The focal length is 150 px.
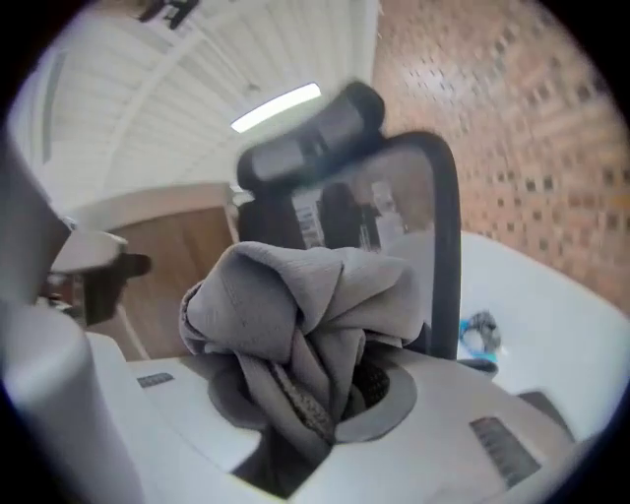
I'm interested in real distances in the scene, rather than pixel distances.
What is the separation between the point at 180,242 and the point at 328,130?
0.426 m

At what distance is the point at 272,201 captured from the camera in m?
0.332

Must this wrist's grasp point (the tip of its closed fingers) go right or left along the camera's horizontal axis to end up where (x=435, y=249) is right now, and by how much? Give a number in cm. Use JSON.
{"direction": "right", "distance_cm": 18.7}

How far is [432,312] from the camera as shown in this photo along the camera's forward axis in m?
0.191

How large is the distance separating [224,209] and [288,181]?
218 millimetres

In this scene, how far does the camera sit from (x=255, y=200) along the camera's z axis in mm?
346

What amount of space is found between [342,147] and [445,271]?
284mm

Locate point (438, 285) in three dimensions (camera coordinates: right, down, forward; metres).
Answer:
(0.185, 0.048, 0.189)

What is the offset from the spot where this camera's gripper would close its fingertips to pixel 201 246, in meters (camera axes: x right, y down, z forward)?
(-0.301, -0.075, 0.227)

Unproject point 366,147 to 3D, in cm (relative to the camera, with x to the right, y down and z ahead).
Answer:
(9.0, -19.9, 23.2)

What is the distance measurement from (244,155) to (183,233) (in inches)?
9.91

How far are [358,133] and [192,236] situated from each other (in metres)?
0.448

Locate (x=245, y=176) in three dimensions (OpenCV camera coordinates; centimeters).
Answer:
(-17.4, -18.9, 31.4)

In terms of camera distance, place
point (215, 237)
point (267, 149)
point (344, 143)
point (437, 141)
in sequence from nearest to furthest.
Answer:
point (437, 141) < point (344, 143) < point (267, 149) < point (215, 237)

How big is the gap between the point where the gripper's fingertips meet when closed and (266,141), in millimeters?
394

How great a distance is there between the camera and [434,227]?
0.191 m

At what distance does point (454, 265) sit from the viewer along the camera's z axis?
178mm

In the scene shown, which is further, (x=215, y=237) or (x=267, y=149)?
(x=215, y=237)

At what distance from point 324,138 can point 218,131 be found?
280.5 centimetres

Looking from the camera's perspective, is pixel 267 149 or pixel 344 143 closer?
pixel 344 143

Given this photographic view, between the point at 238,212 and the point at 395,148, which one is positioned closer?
the point at 395,148

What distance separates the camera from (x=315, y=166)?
0.282 m

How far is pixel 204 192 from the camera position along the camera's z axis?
33.7 cm

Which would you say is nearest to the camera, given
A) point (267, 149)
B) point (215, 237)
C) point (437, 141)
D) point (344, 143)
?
point (437, 141)

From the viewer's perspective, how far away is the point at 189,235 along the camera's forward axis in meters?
0.313

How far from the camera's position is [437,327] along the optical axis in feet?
0.604
